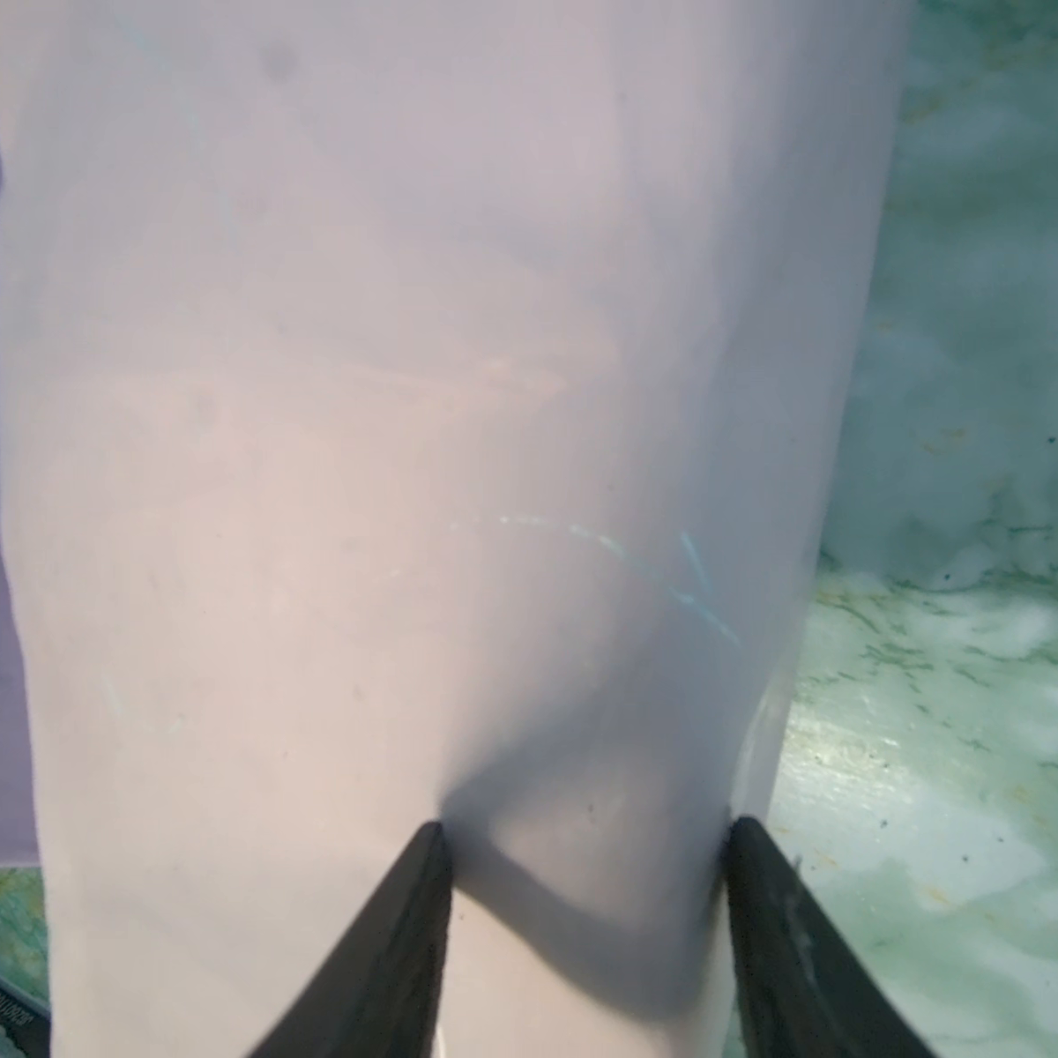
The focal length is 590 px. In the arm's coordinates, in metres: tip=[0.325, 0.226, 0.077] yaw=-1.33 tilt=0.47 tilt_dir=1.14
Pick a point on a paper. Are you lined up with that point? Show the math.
Paper: pixel (429, 299)
Spot straight below the gripper: (580, 850)
Error right in the image ≈ -0.015 m
Error up in the image ≈ 0.078 m
Image right, in the arm's axes = (cos(yaw), sin(yaw)) = (cos(-1.33), sin(-1.33)) = (0.238, -0.971)
Image up, in the arm's axes = (-sin(yaw), cos(yaw)) = (0.971, 0.238)
Move = error right × image right + error up × image up = -0.015 × (0.238, -0.971) + 0.078 × (0.971, 0.238) = (0.072, 0.033) m
New position = tip + move = (0.325, 0.226) + (0.072, 0.033) = (0.397, 0.259) m
Distance to move = √(0.072² + 0.033²) = 0.079 m
Lined up (within 0.02 m)? 0.079 ≥ 0.02, so no
